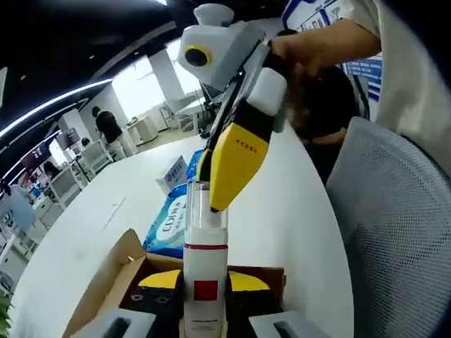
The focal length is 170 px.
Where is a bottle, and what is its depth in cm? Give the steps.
Pixel: (205, 258)
Edge pixels: (183, 261), (227, 261)
Size in the image = 227 - 183 = 44 px
Real size ≈ 2.8 cm
Distance = focal length * real size / size in the image = 170 * 2.8 / 44 = 10.8 cm
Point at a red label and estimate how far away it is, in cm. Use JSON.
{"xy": [205, 289], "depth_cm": 9.6}
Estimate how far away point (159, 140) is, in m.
4.046
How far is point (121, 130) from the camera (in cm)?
293.1
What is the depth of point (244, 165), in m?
0.092
